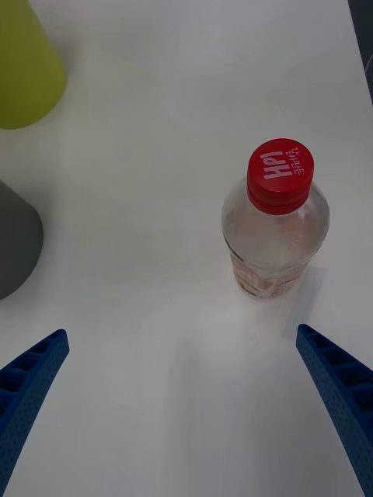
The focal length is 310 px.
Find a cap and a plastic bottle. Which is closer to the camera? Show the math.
Cap: at (277, 176), depth ≈ 13.9 cm
Plastic bottle: at (271, 227), depth ≈ 17.0 cm
Compare the depths: 13.9 < 17.0
Answer: cap
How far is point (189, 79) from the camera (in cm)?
43.7
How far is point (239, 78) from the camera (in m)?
0.42
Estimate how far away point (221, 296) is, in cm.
33.9
